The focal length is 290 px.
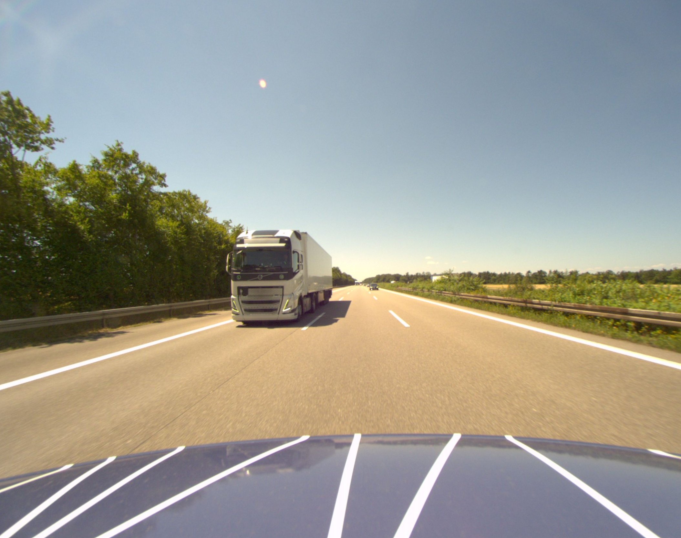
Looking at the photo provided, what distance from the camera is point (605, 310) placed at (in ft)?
24.6

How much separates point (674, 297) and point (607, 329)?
168cm

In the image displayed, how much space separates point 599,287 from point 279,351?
1013 centimetres

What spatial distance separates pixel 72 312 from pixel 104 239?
13.0ft

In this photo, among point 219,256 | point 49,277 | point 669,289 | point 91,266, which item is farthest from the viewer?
point 219,256

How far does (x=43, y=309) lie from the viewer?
1294 cm

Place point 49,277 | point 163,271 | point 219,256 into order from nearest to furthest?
1. point 49,277
2. point 163,271
3. point 219,256

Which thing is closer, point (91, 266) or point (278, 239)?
point (278, 239)

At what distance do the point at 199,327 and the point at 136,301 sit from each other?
259 inches

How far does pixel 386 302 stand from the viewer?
910 inches

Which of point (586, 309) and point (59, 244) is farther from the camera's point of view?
point (59, 244)

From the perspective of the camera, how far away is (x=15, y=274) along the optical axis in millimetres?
11427

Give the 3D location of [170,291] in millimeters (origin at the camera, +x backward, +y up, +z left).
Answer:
(-20175, -1539, 11227)

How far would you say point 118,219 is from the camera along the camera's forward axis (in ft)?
53.6

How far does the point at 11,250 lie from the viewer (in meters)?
11.2

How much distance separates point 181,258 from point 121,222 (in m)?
5.40

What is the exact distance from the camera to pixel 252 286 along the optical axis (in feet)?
36.7

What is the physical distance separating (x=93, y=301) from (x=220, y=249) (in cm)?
1333

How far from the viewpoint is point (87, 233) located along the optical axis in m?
14.5

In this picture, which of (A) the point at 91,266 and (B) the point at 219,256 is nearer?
(A) the point at 91,266

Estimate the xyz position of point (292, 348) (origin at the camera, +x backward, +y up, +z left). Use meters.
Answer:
(-7.69, -2.11, 1.24)

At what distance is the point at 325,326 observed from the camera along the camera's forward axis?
452 inches

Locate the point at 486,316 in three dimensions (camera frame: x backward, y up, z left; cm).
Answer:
(-1252, -211, -651)
